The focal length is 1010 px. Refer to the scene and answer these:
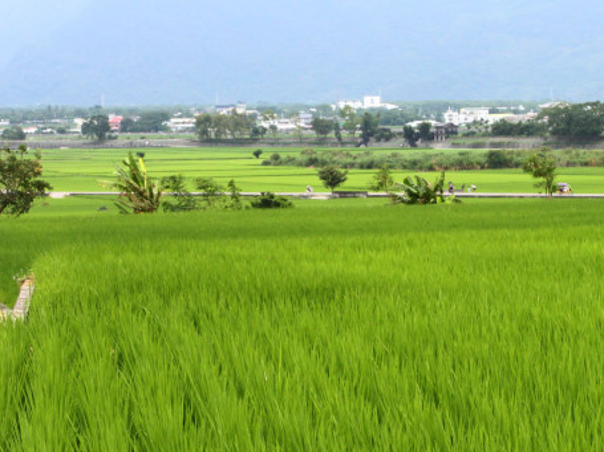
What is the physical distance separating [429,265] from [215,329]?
3864 mm

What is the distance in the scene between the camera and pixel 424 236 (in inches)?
527

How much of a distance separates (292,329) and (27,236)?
1518 cm

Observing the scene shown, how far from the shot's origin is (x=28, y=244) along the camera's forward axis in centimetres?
1734

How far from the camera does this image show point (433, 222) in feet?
62.6

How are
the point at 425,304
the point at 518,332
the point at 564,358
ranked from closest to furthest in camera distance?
the point at 564,358 → the point at 518,332 → the point at 425,304

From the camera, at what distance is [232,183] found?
1756 inches

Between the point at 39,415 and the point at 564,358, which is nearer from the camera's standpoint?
the point at 39,415

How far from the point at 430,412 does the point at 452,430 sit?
217mm

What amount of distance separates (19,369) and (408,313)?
2181 mm

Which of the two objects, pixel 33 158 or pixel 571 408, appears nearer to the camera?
pixel 571 408

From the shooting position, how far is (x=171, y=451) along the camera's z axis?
114 inches

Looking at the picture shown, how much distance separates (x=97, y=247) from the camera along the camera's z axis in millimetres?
12669

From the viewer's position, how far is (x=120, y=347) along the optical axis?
5033 millimetres

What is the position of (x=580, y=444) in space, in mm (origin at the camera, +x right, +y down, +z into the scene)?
(771, 606, 2781)

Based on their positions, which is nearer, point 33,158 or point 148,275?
point 148,275

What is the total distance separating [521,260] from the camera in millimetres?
9117

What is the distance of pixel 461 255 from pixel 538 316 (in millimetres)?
4524

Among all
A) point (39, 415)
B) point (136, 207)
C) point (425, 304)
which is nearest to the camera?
point (39, 415)

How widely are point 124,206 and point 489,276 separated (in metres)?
30.0

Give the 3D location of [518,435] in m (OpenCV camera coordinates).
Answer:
(0.62, 0.60, 2.86)

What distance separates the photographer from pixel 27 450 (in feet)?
9.60

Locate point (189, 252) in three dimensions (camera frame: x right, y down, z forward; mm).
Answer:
(-1225, 292, 10970)
